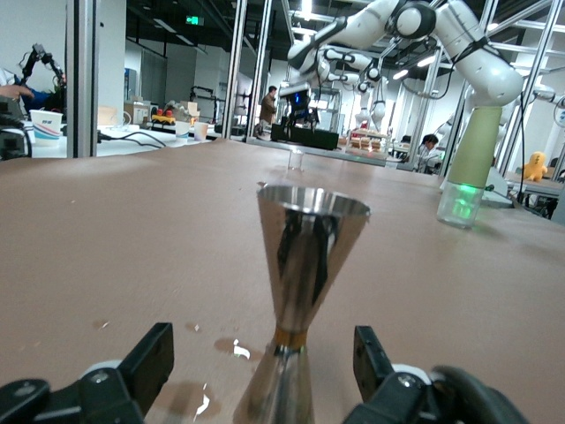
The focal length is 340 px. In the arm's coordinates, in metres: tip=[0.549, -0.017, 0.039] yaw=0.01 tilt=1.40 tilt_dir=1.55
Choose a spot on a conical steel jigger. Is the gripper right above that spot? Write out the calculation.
Conical steel jigger: pixel (312, 225)
Where the gripper would land: (262, 355)
Error right in the picture ≈ 0.011 m
Error up in the picture ≈ -0.026 m (measured parallel to the ground, though from here the point appears above the landing spot)
Picture right, in the arm's axes = (cos(yaw), sin(yaw)) = (cos(0.01), sin(0.01)) = (1.000, 0.010)
Picture up, in the arm's axes = (-sin(yaw), cos(yaw)) = (-0.010, 1.000)
Move = error right · picture right + error up · picture up = 0.011 · (1.000, 0.010) + (-0.026) · (-0.010, 1.000) = (0.011, -0.026) m
New position = tip + move = (0.549, -0.017) + (0.011, -0.026) = (0.560, -0.043) m
Distance to move = √(0.011² + (-0.026)²) = 0.028 m
Lined up (within 0.02 m)? 0.028 ≥ 0.02, so no
